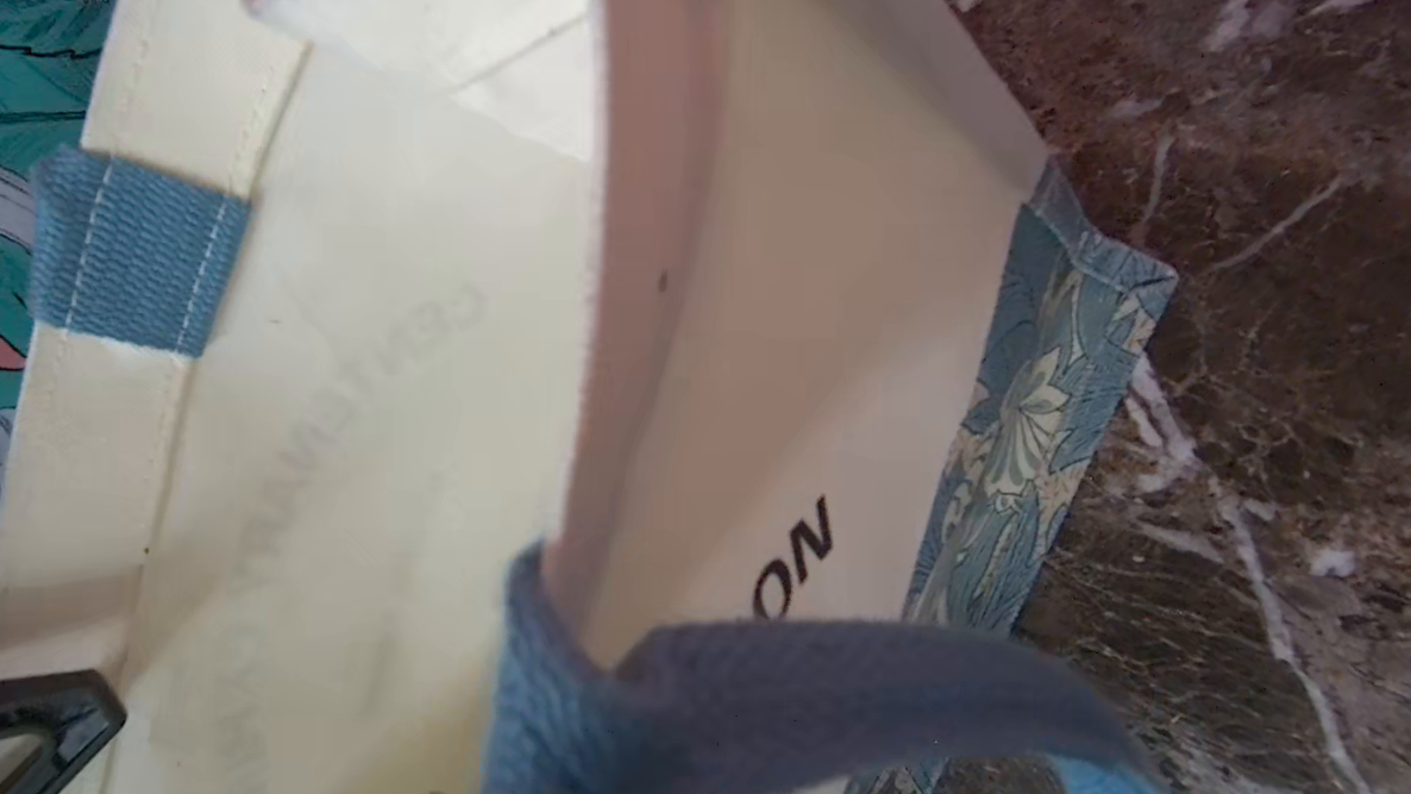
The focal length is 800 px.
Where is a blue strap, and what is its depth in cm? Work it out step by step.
Location: (135, 235)
Opposite edges: (105, 337), (148, 170)
Span in pixels = √((148 − 105)² + (337 − 170)²) = 172 px
Actual span ≈ 3.7 cm
Depth = focal length × actual span / span in pixels = 800 × 3.7 / 172 = 17.2 cm
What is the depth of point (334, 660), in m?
0.215
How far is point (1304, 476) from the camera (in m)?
0.212
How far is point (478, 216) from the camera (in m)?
0.174
